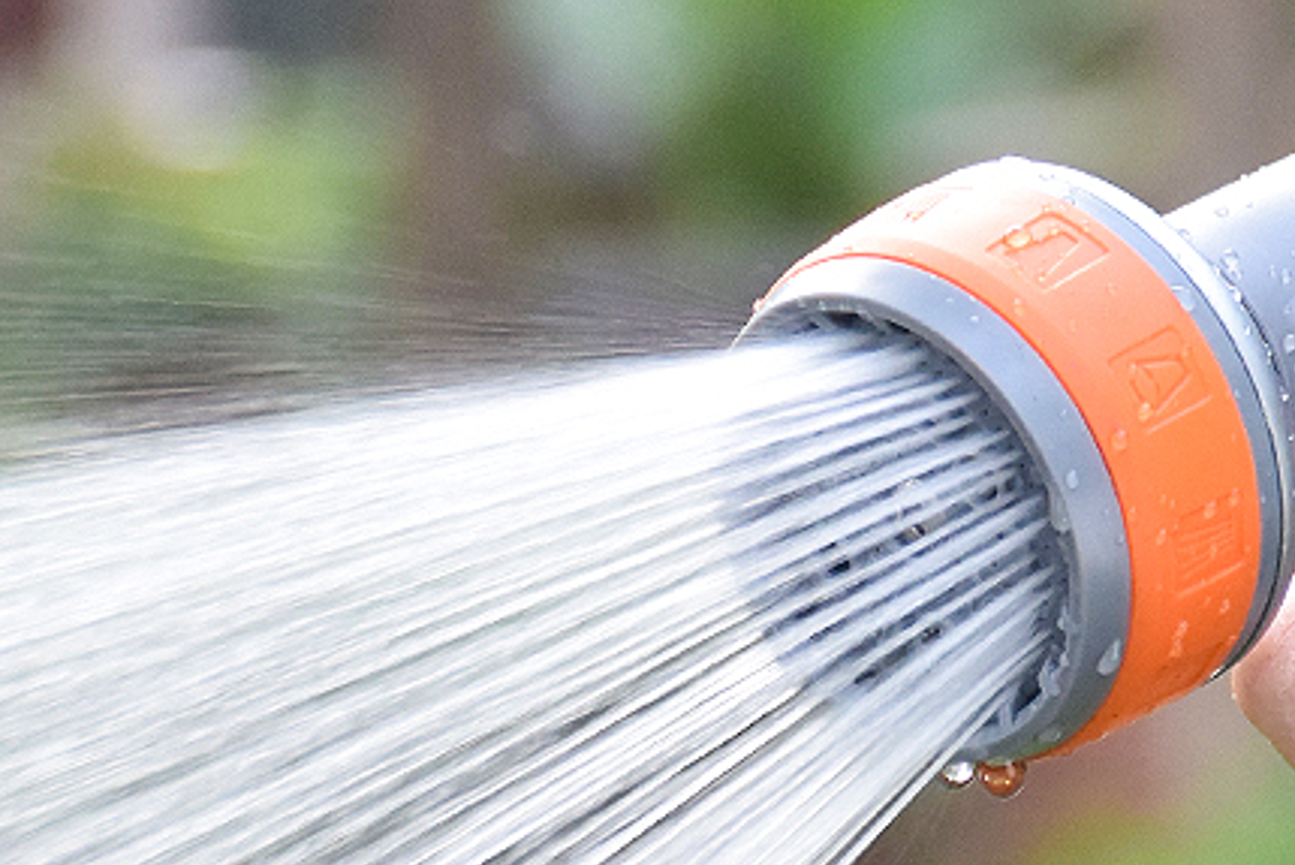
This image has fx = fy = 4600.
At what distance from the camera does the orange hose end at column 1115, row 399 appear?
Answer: Approx. 0.496 meters
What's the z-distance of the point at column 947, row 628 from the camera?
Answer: Approx. 0.504 meters
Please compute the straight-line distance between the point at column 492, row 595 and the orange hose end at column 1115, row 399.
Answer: Approx. 0.074 meters
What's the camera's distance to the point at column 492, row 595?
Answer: Approx. 0.517 meters
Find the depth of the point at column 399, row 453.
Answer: Approx. 0.534 meters
